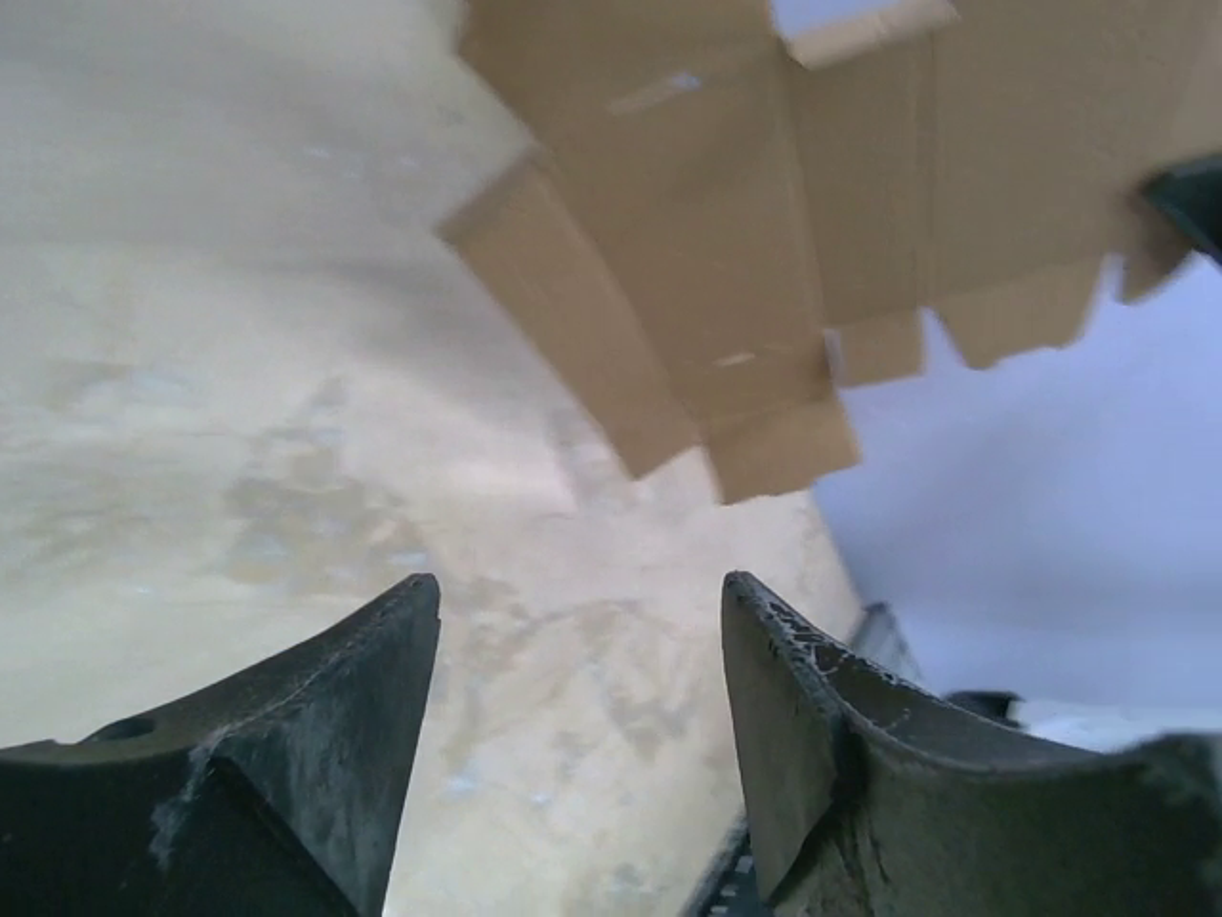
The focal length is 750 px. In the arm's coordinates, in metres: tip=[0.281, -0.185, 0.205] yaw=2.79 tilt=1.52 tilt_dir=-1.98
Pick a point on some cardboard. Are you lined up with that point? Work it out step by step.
Cardboard: pixel (736, 201)
Spot straight below the gripper: (170, 769)
Offset right in the image ~ 0.066 m
Offset up in the image ~ 0.197 m
Image right, in the arm's axes = (cos(yaw), sin(yaw)) = (cos(2.79), sin(2.79)) = (-0.939, 0.344)
Image up, in the arm's axes = (-sin(yaw), cos(yaw)) = (-0.344, -0.939)
Move = offset right * image right + offset up * image up = 0.066 * (-0.939, 0.344) + 0.197 * (-0.344, -0.939) = (-0.130, -0.162) m
Goal = tip + move = (0.281, -0.185) + (-0.130, -0.162) = (0.151, -0.347) m
Length of the move = sqrt((-0.130)**2 + (-0.162)**2) = 0.208 m
Lined up (within 0.02 m)? 0.208 >= 0.02, so no
